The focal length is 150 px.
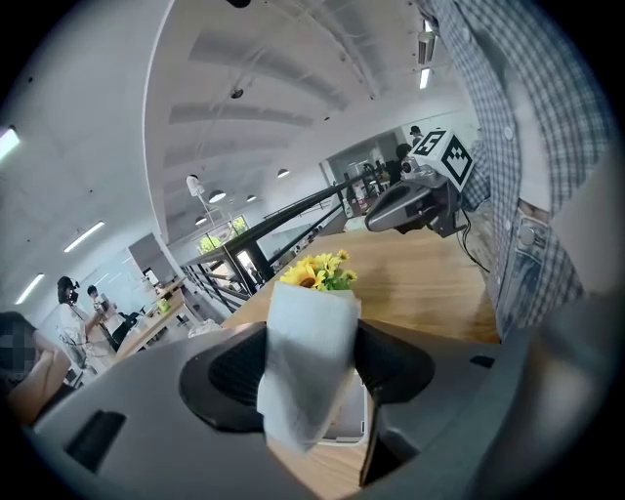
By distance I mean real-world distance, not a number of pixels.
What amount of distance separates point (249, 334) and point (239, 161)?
5901mm

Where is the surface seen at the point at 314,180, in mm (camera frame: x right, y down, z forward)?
(134, -2775, 5513)

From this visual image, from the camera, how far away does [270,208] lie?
19.689 ft

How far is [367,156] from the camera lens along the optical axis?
15.308 ft

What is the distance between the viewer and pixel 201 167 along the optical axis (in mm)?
3449

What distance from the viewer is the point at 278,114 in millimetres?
3213

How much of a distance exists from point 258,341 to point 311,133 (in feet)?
21.052

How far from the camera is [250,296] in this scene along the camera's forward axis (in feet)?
2.860

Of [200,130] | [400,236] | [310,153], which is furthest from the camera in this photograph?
[310,153]

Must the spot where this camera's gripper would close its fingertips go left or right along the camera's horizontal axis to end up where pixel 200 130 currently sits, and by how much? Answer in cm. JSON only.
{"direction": "left", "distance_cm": 247.8}

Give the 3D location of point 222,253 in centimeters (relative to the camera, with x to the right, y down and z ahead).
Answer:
(-48.2, 1.8, 72.5)

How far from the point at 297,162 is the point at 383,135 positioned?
11.004ft

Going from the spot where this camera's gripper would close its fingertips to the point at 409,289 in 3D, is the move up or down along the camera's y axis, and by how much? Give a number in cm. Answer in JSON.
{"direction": "down", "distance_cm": 4.6}

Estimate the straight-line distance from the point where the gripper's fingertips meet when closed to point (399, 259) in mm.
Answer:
439

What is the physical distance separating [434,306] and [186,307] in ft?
5.512

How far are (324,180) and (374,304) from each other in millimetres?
5851

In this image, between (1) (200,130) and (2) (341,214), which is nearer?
(2) (341,214)

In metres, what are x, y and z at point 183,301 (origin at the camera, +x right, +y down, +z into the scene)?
(-1.273, 0.509, 1.147)

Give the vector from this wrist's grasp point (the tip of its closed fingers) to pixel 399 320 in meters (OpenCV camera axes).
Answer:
(0.179, 0.097, 0.158)

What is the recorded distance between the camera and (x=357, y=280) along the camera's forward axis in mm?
449

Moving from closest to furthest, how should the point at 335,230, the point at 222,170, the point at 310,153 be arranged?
the point at 335,230 → the point at 222,170 → the point at 310,153

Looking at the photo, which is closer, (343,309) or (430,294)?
(343,309)

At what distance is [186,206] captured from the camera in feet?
14.786

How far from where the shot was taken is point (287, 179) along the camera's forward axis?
5713 millimetres

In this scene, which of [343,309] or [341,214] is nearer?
[343,309]

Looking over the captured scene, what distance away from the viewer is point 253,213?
226.32 inches

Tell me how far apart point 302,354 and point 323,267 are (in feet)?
0.708
